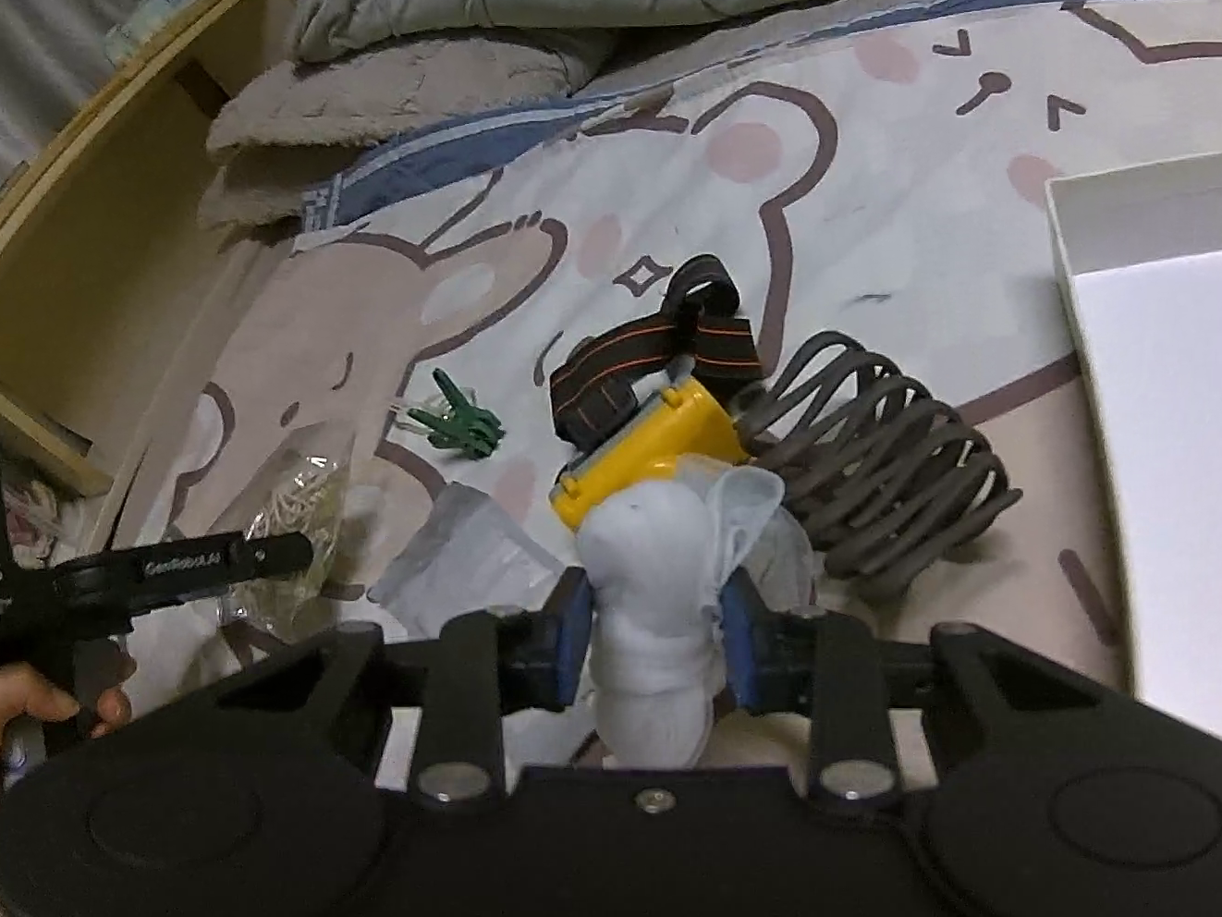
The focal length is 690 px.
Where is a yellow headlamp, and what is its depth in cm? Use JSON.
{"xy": [651, 447], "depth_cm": 25.4}
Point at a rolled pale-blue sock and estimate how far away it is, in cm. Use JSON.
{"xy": [669, 605], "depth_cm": 12.9}
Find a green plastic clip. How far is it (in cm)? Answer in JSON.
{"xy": [460, 424], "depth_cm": 35.4}
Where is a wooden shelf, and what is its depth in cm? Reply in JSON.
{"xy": [137, 78], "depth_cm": 57.1}
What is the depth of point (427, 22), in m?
0.548
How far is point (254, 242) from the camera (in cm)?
73.2
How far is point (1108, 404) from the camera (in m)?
0.212
